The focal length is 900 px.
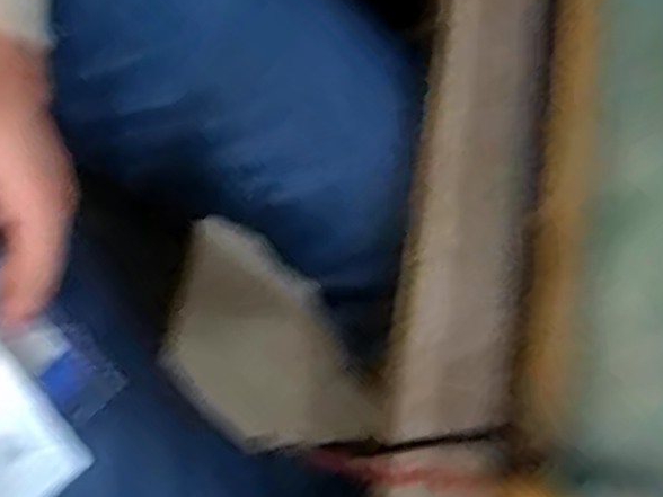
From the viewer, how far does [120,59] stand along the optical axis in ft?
1.425

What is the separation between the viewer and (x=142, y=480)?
41.5 cm

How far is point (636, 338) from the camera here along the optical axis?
0.639 feet

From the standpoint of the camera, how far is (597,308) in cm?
19.8

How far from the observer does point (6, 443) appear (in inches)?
13.08

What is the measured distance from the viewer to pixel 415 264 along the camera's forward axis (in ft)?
1.168

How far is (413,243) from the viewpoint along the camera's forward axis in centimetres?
35.8

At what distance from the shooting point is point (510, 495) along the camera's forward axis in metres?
0.190

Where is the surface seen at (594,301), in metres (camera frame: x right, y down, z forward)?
(0.052, 0.010, 0.198)

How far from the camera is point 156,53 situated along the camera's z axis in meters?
0.435
